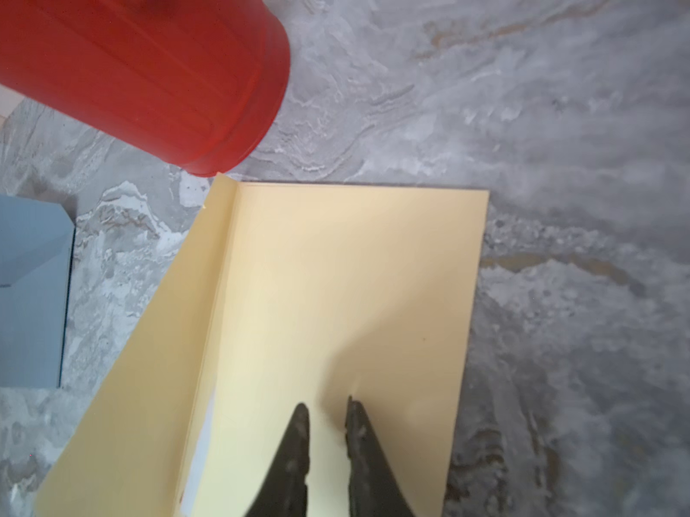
Compute the distance along the gripper's forward axis from the finger tips to the yellow envelope at <358, 277>. (Unit: meters) Format: JSON -> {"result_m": 0.032}
I need to point straight at the yellow envelope at <358, 277>. How much left/right, how much up/down, in meters? Format: JSON Use signs: + is right and down. -> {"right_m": 0.009, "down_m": -0.032}
Distance from the jaw tips to the letter paper at <202, 447> along the approach axis, in meters? Format: JSON -> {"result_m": 0.017}
What lateral offset separates the letter paper at <202, 447> from the gripper's fingertips, in meters? Format: JSON Positive means right. -> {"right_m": -0.058}
